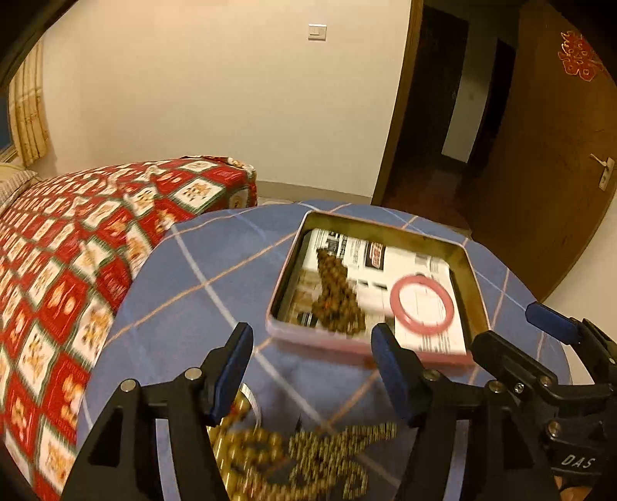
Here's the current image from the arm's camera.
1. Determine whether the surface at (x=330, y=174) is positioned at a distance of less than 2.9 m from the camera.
yes
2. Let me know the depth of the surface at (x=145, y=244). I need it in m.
That's 0.262 m.
